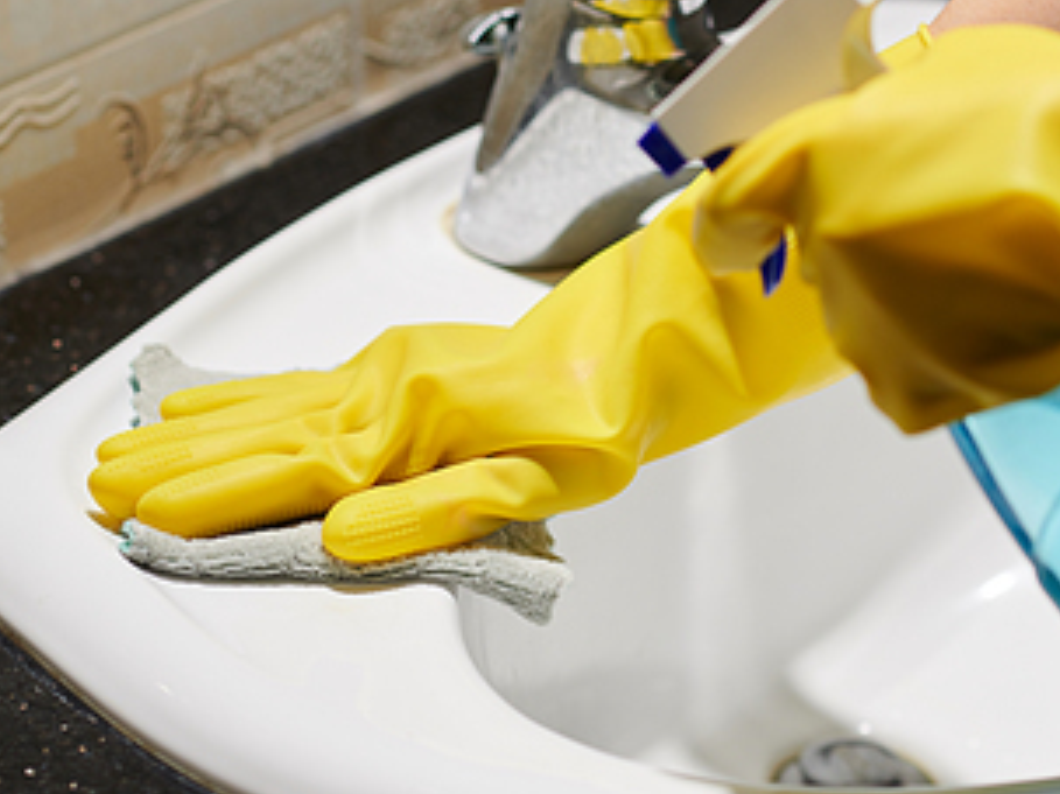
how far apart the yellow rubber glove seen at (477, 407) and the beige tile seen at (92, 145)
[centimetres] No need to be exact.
25 centimetres
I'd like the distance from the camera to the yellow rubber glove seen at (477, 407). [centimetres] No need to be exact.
83 centimetres
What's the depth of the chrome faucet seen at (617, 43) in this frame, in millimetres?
951 millimetres
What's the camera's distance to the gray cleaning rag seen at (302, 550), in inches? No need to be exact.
32 inches
